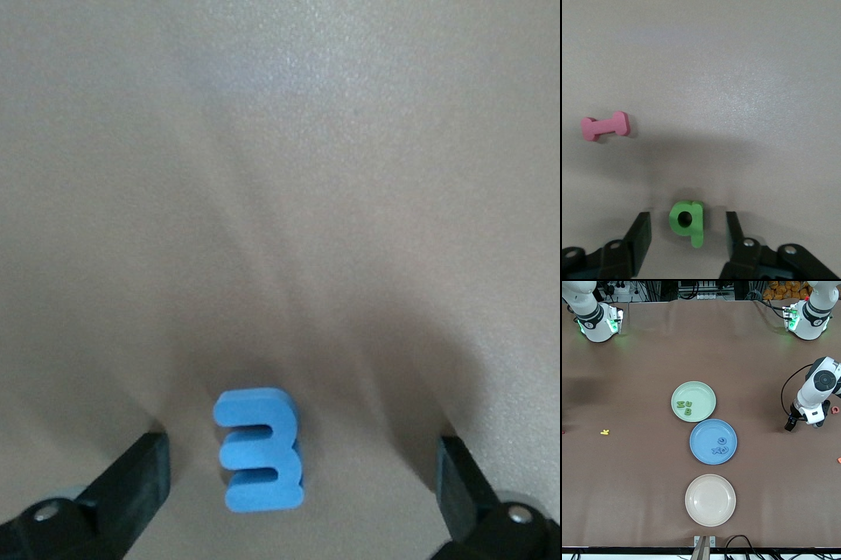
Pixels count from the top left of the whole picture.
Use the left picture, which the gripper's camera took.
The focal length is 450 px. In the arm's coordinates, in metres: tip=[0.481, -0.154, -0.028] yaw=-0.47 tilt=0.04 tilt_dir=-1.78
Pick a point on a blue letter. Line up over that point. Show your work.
Blue letter: at (261, 451)
Where the gripper would land: (304, 456)
Error right in the picture ≈ -0.011 m
Error up in the picture ≈ 0.017 m
Picture right, in the arm's axes = (cos(yaw), sin(yaw)) = (cos(-0.47), sin(-0.47)) = (0.892, -0.453)
Picture up, in the arm's axes = (-sin(yaw), cos(yaw)) = (0.453, 0.892)
Move = error right × picture right + error up × picture up = -0.011 × (0.892, -0.453) + 0.017 × (0.453, 0.892) = (-0.002, 0.020) m
New position = tip + move = (0.481, -0.154) + (-0.002, 0.020) = (0.479, -0.134) m
Length of the move = √((-0.002)² + 0.020²) = 0.02010 m
Lined up already (within 0.02 m)? 0.02010 ≥ 0.02, so no
